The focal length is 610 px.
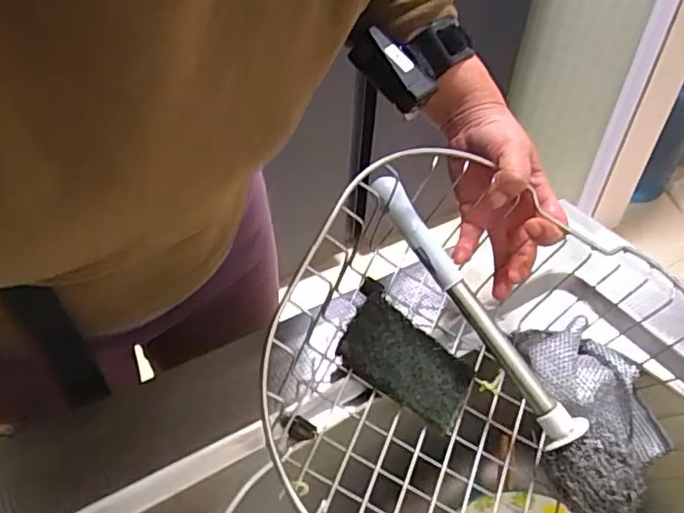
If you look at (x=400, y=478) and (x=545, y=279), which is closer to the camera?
(x=400, y=478)

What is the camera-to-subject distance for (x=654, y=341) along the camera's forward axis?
48.8 centimetres

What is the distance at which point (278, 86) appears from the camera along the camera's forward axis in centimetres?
31.3

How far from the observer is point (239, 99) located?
29.4 cm

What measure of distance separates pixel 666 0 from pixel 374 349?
1356 millimetres

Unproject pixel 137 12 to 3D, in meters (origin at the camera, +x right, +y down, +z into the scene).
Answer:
(-0.071, -0.085, 0.211)

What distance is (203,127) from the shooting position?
289mm

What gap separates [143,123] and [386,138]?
1209mm

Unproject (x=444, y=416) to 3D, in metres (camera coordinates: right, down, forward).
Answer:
(0.074, 0.115, 0.434)

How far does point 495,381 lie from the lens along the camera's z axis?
474mm

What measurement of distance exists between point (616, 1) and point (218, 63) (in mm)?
1520

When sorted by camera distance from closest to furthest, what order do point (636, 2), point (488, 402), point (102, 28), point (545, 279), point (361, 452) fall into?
point (102, 28) < point (361, 452) < point (488, 402) < point (545, 279) < point (636, 2)

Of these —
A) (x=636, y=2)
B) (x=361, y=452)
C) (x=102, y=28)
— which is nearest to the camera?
(x=102, y=28)

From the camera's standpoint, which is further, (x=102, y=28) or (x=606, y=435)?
(x=606, y=435)

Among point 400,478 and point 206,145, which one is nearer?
point 206,145

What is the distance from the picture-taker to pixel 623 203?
1.816m

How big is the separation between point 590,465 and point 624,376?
9.8cm

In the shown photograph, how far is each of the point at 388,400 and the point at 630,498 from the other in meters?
0.171

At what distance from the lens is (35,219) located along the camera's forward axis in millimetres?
256

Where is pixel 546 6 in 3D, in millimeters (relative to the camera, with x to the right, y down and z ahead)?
(552, -677, 1630)

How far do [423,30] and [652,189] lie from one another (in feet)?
5.902

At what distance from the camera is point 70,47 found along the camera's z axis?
0.210 metres

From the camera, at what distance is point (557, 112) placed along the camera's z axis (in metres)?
1.685
